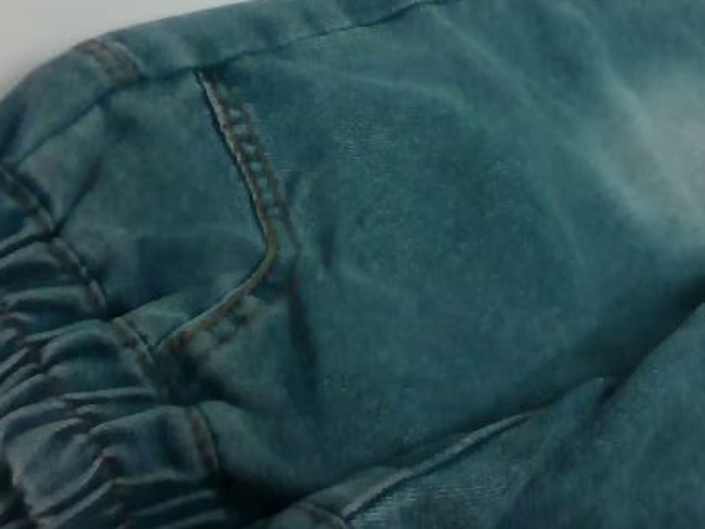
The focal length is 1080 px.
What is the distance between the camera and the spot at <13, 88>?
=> 0.286 m
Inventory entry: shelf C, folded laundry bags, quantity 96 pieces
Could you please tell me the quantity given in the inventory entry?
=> 96 pieces
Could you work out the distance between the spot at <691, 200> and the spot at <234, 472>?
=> 0.225 m
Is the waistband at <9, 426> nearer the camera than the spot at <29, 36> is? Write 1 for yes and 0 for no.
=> 1
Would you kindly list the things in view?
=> A denim garment and a pale background surface
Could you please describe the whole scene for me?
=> This is a close-up of a blue denim garment that fills nearly all of the view. Its gathered, elasticated edge is at the lower left, with a stitched pocket opening beside it. The fabric has some soft folds and a faded patch on the right, and a pale surface shows at the top left.
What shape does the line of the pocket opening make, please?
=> A bent, angled line
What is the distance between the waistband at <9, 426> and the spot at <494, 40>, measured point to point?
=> 0.235 m
